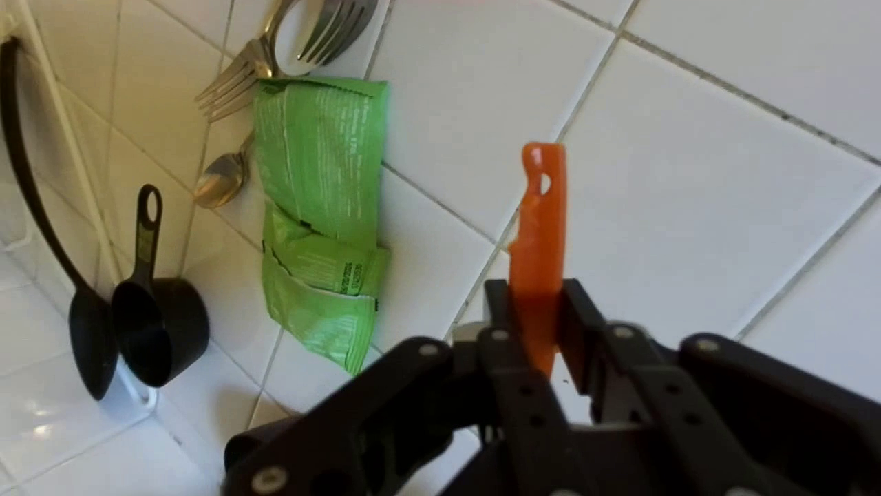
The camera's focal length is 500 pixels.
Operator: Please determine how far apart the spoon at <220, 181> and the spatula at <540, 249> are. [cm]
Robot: 27.7 cm.
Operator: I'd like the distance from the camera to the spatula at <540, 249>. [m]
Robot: 0.157 m.
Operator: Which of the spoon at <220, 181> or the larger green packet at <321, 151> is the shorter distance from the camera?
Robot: The larger green packet.
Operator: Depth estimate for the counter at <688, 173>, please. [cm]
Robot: 21.3 cm.
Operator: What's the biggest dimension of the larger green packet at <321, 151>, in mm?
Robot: 174 mm.
